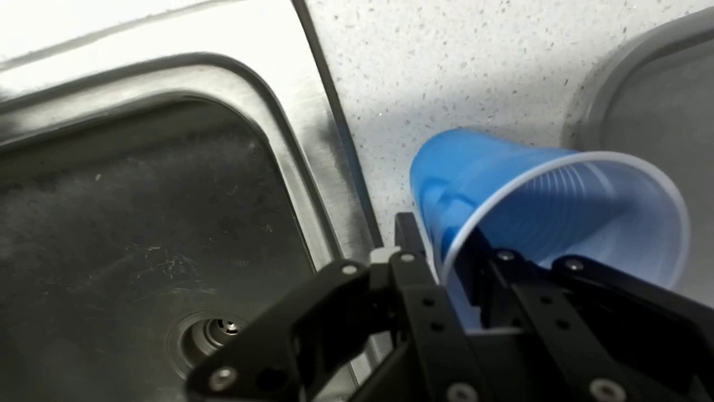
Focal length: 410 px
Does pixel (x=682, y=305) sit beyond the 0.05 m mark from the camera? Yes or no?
yes
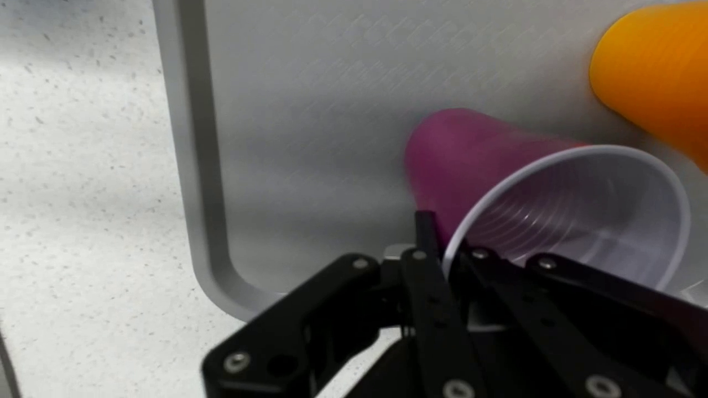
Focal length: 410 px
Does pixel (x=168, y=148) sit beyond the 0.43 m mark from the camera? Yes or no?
no
